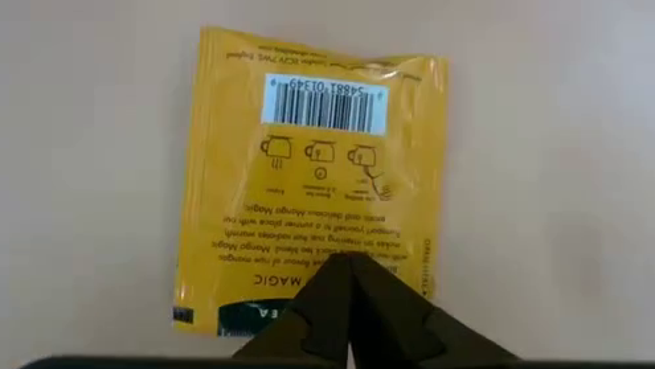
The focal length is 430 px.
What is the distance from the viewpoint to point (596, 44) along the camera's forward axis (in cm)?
12.0

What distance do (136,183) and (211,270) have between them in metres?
0.029

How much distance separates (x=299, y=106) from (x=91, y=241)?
62mm

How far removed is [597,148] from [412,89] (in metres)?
0.053

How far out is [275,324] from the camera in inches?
2.64

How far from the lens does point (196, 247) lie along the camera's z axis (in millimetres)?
102

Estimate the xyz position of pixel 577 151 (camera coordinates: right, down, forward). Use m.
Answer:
(0.067, -0.009, 0.117)

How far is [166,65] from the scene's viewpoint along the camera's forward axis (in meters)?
0.109

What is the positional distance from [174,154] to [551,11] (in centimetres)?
10.8

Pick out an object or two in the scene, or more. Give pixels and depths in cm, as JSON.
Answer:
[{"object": "yellow tea sachet", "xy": [312, 175], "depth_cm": 10.7}]

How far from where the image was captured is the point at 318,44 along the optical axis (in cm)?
11.3

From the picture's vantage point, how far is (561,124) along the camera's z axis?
0.118 m

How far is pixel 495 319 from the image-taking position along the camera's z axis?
0.111 m

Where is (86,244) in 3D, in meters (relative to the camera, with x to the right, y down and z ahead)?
(-0.060, 0.015, 0.103)

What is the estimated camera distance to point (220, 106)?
105 mm
